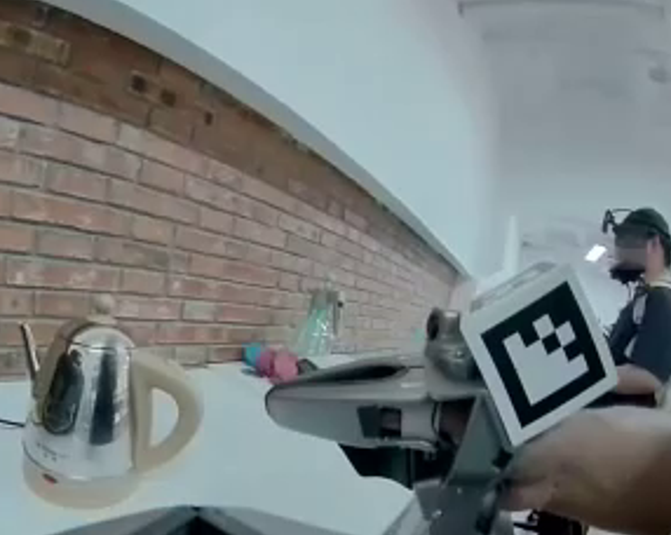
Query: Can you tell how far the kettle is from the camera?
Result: Maybe 28.9 centimetres.
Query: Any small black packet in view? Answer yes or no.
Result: no
